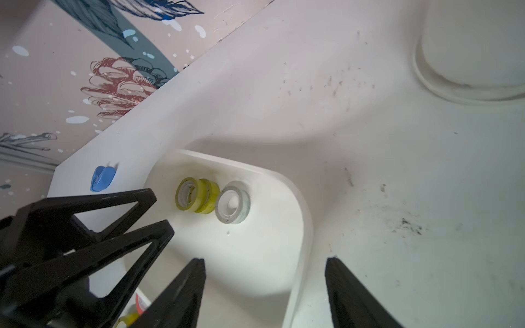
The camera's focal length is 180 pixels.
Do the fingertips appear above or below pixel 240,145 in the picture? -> The fingertips appear below pixel 240,145 in the picture.
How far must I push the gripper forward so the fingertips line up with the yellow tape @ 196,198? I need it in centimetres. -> 14.3 cm or so.
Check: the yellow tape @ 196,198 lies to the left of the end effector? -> Yes
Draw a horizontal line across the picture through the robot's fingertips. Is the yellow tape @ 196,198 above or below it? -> In the picture, the yellow tape @ 196,198 is above the robot's fingertips.
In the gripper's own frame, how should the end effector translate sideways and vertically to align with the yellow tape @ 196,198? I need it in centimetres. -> The gripper should go 9.4 cm to the left and 6.8 cm down.
